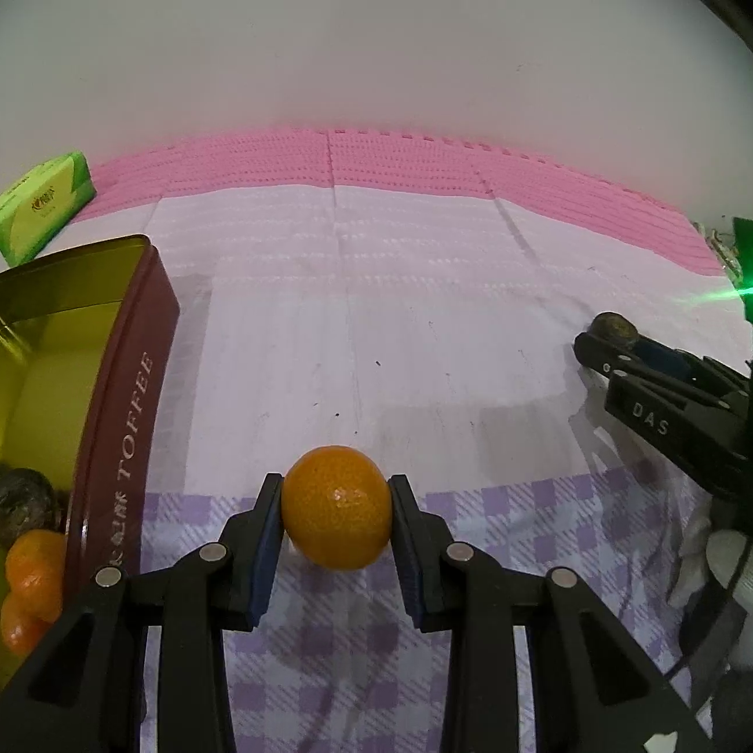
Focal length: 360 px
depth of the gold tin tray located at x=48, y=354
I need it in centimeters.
17.2
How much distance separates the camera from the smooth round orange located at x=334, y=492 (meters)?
0.097
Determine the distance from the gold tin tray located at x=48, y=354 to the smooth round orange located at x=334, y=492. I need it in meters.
0.205
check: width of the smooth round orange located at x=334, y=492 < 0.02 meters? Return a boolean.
false
